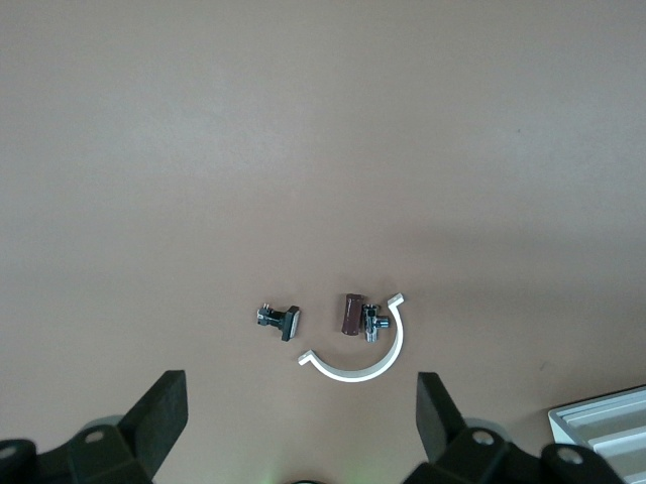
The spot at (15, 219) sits 62.9 centimeters from the camera.
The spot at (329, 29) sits 56.6 centimeters from the camera.
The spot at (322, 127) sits 59.1 centimeters from the camera.
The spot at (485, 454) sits 9.8 centimeters from the camera.
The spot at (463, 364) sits 65.1 centimeters from the camera.
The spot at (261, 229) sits 62.0 centimeters from the camera.
